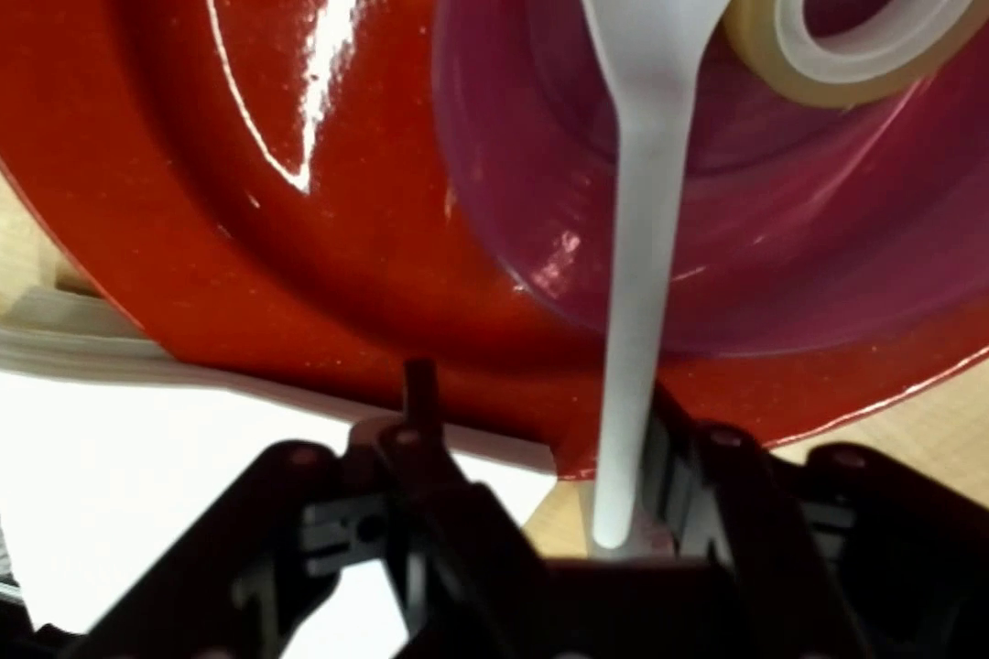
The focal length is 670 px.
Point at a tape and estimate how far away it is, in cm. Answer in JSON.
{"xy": [830, 66], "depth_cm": 13.0}
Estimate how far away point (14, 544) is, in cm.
23.1
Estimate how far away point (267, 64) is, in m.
0.153
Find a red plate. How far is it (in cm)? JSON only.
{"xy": [367, 228], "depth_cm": 17.8}
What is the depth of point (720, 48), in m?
0.142
